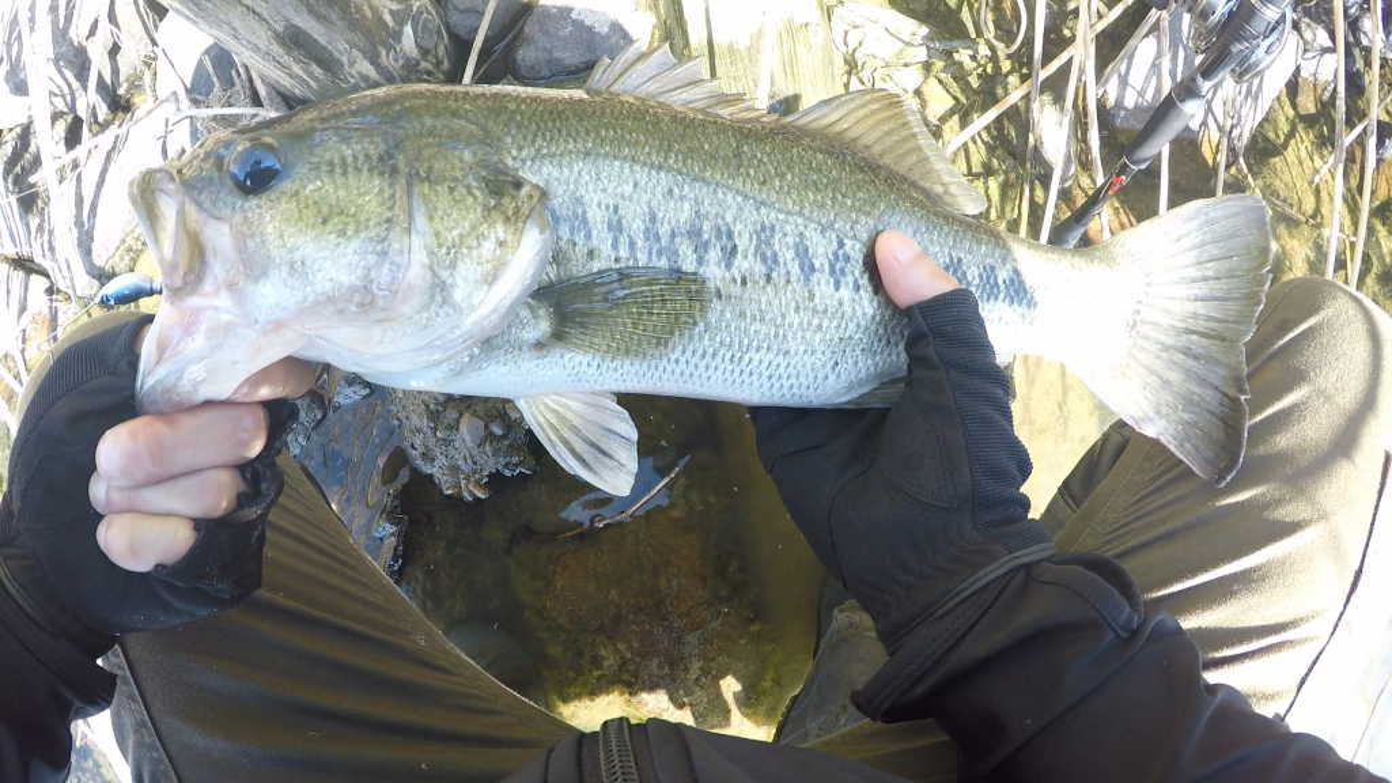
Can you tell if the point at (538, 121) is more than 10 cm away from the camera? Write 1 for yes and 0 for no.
1
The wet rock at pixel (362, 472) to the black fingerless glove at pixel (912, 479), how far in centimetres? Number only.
30.0
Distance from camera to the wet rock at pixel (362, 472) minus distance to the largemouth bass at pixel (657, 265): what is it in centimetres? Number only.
16.7
